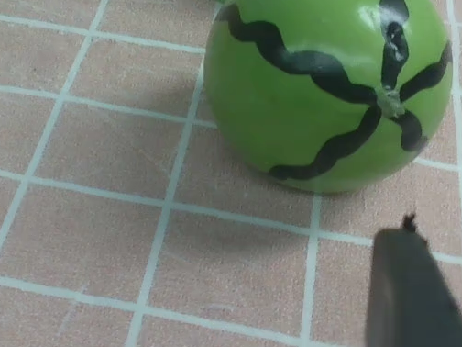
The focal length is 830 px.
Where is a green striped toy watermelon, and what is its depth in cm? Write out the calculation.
Position in the image: (328, 56)
Edges: (204, 71), (450, 71)
Apparent size = 450 - 204 = 246 px
Real size ≈ 6.3 cm
Depth = focal length × real size / apparent size = 830 × 6.3 / 246 = 21.3 cm
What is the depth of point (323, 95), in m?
0.205
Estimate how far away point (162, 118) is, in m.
0.270
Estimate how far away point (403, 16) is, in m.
0.207
